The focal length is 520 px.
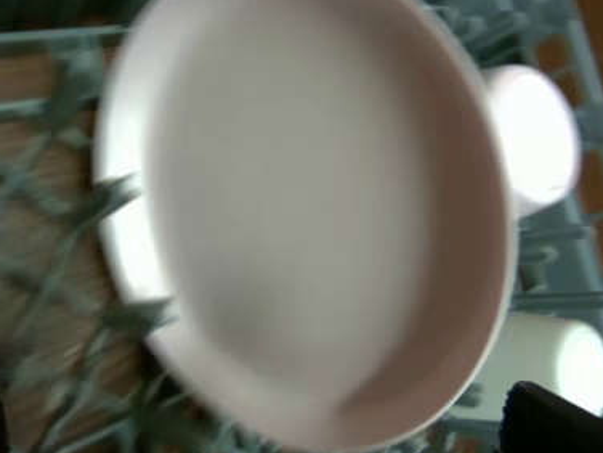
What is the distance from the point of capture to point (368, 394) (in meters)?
0.202

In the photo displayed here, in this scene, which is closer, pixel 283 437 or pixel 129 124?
pixel 283 437

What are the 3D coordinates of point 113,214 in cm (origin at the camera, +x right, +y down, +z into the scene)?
(-9.1, -0.6, 24.3)

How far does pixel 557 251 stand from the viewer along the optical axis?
0.461 meters

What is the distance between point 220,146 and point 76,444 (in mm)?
160

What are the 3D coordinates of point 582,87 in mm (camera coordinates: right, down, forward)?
(213, -106, 415)

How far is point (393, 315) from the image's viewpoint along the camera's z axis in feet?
0.658

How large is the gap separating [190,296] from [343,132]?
4.42 inches

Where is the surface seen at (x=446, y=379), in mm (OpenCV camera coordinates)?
(48, 52, 182)

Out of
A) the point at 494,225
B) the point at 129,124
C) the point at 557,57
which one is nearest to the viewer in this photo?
the point at 494,225

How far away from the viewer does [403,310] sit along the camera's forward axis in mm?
198

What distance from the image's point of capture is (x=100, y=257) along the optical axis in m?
0.270

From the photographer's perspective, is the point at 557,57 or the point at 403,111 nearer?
the point at 403,111

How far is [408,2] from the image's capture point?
0.522 feet

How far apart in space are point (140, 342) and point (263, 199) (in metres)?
0.116

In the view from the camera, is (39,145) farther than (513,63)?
No

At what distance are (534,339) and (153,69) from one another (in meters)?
0.256

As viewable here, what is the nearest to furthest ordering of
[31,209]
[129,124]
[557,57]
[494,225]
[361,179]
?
[494,225]
[361,179]
[129,124]
[31,209]
[557,57]

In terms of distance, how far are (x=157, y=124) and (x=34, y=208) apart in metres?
0.084

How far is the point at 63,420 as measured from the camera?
243mm

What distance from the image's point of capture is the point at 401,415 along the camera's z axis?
0.621ft

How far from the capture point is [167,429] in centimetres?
27.2

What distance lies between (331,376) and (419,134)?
3.99 inches
